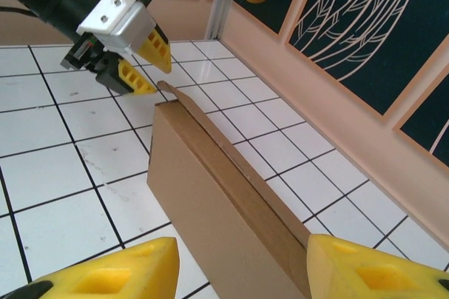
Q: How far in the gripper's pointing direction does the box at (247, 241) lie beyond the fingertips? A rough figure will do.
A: About 14 centimeters.
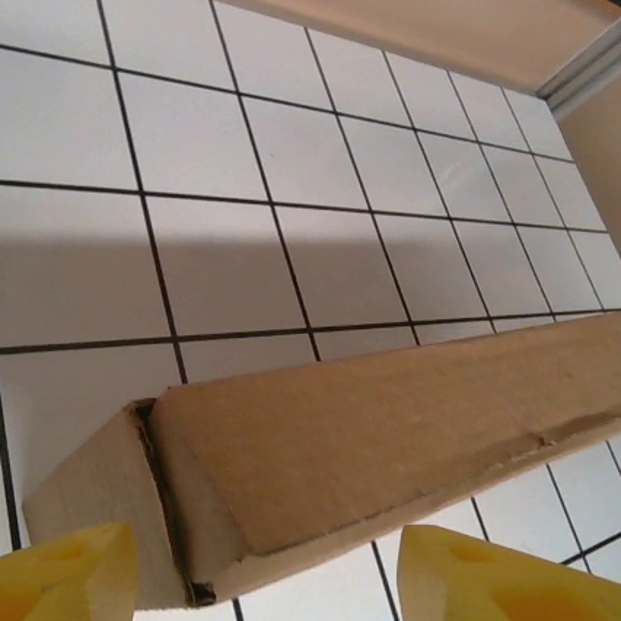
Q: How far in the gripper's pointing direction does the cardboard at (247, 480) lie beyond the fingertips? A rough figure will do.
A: About 4 centimeters.
